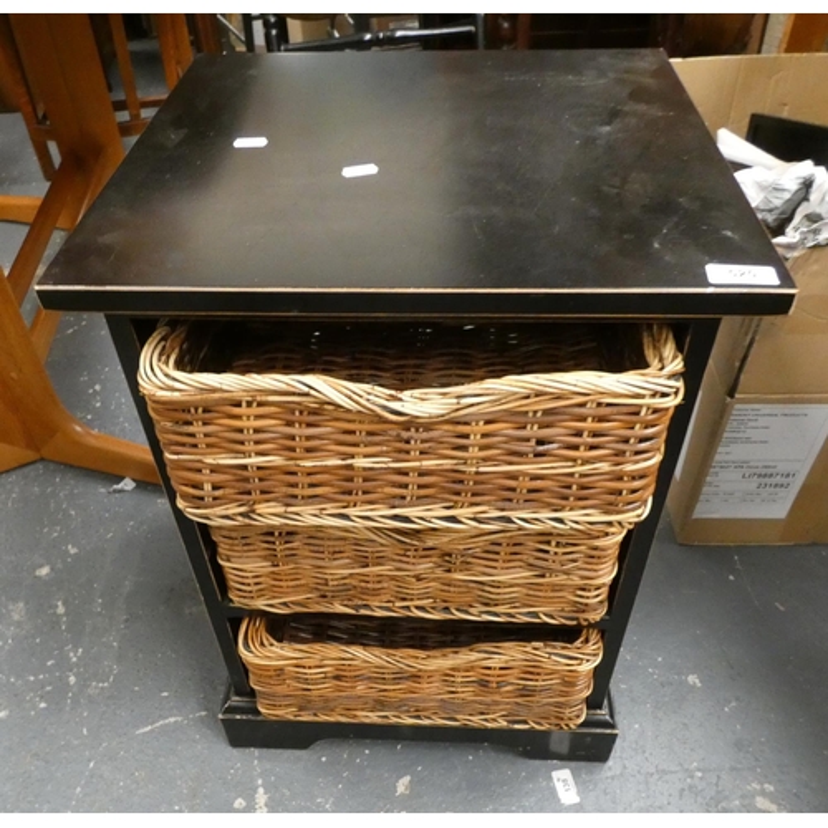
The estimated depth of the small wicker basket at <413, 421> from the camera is 782 mm.
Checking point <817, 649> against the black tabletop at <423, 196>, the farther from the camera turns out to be point <817, 649>.
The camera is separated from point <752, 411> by 1143 mm.
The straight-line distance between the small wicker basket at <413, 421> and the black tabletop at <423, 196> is 168 mm.
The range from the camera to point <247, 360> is 931 mm.
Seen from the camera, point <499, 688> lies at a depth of 1011 mm.
